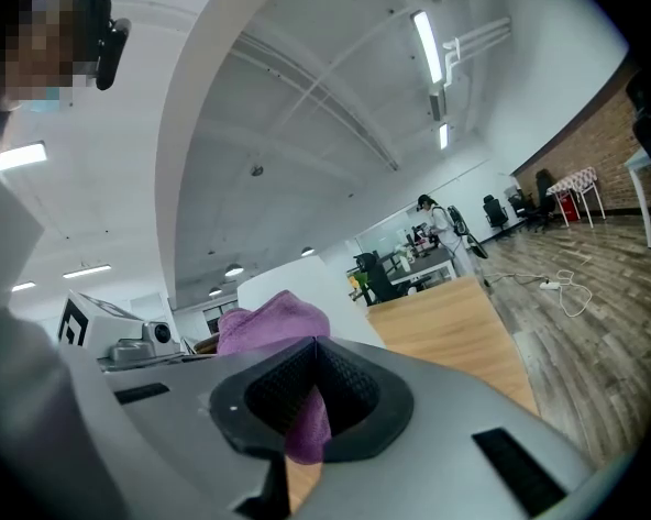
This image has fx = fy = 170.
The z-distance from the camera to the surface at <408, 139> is 3.78 metres.
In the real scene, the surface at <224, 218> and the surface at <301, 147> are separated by 2.82 metres, point to point.
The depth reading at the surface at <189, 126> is 0.65 metres.
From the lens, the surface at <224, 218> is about 4.10 metres away.
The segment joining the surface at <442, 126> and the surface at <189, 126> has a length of 4.46 metres.
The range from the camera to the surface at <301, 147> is 3.04 metres.
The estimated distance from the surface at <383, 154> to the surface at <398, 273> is 3.80 metres.
